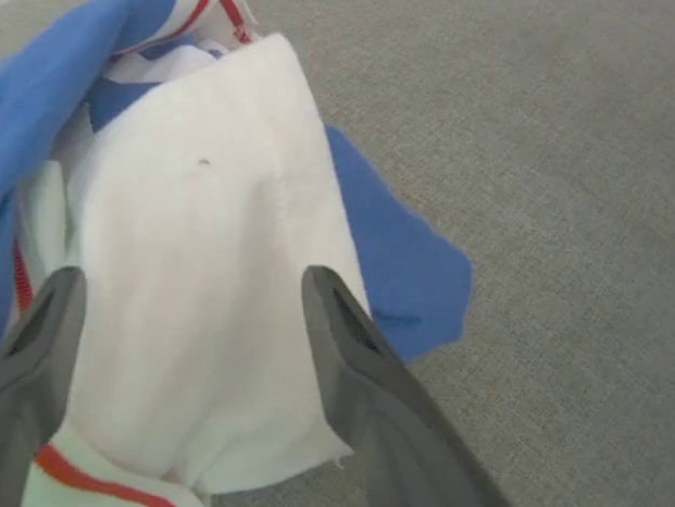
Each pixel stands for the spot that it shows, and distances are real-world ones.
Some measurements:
[request] What is the Euclidean distance between point (167,358) and point (235,73)? No need to be exact. Spell it out.
[reply] Seventy-two millimetres
[request] What is the Euclidean distance between point (599,252) and point (470,96)? No need to be exact. Spell it out.
[reply] Ninety-six millimetres
[request] What is the Euclidean distance between point (617,161) and point (614,99)? No need to be exact. Spell it out.
[reply] Forty-nine millimetres
[request] How far does the camera sit from point (235,73)? No need to be exact. Spell it out.
[reply] One hundred thirty-two millimetres
[request] how far away is point (617,161) from the camera in this shot
No need to be exact. Spell it out.
[reply] Two hundred seventy-eight millimetres
[request] For this image, determine the depth of point (167,358). No need to be exact. Spell it out.
[reply] One hundred thirteen millimetres
[request] Point (470,96) or point (599,252): which one is nearer the camera?
[reply] Point (599,252)
